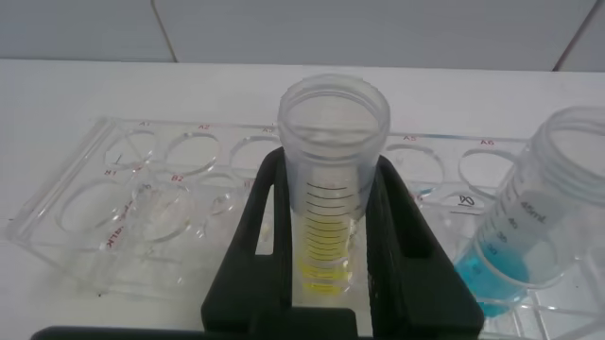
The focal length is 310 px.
Q: How far away from the viewer does the spot at column 322, row 199 sit?
A: 0.111 meters.
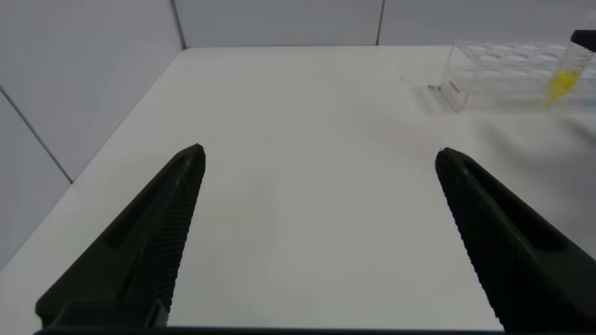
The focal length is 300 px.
Q: How far away from the viewer does the spot at column 569, row 144 sit?
A: 0.367 meters.
